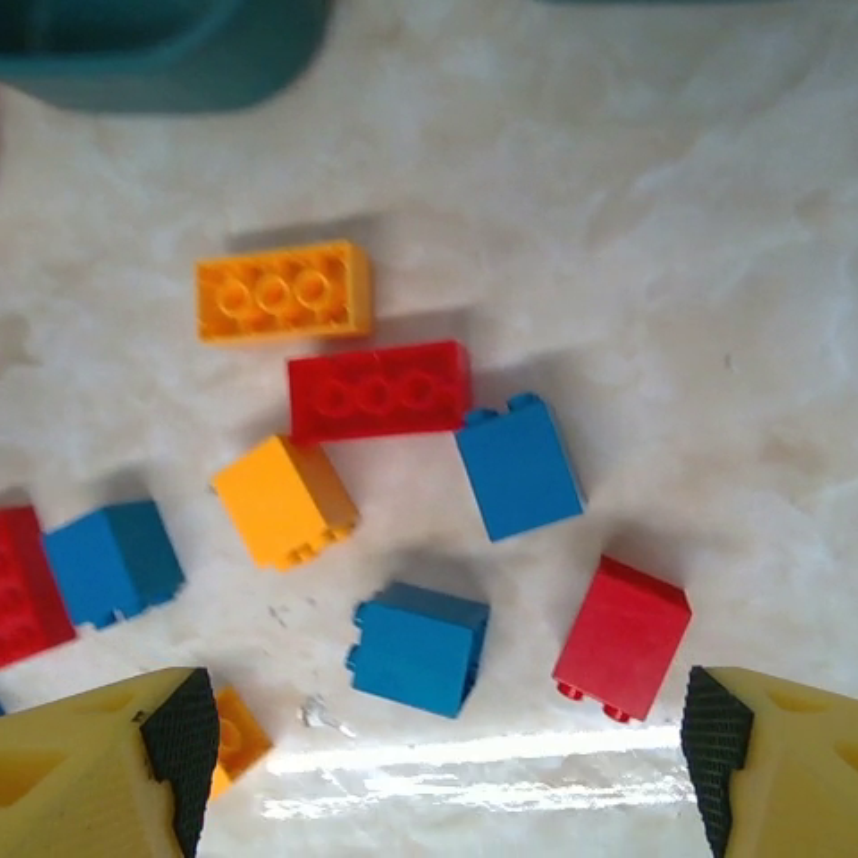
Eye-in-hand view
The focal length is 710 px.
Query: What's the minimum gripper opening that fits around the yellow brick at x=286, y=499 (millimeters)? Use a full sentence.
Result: A grasp on the yellow brick at x=286, y=499 requires a jaw opening of about 40 mm.
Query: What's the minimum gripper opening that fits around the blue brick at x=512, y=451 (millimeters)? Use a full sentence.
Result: A grasp on the blue brick at x=512, y=451 requires a jaw opening of about 32 mm.
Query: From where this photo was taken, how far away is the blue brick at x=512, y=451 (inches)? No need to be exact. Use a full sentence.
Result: The estimated depth of the blue brick at x=512, y=451 from the camera is 9 in.
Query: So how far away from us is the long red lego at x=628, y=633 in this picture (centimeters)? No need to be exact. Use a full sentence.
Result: The camera sees the long red lego at x=628, y=633 at a depth of 22 cm.
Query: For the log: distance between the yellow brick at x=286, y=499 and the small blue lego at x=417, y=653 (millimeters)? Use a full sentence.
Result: The direct distance between the yellow brick at x=286, y=499 and the small blue lego at x=417, y=653 works out to 69 mm.
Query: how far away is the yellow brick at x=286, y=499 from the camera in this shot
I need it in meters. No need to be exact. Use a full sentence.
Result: The yellow brick at x=286, y=499 has a depth from the camera of 0.25 m.
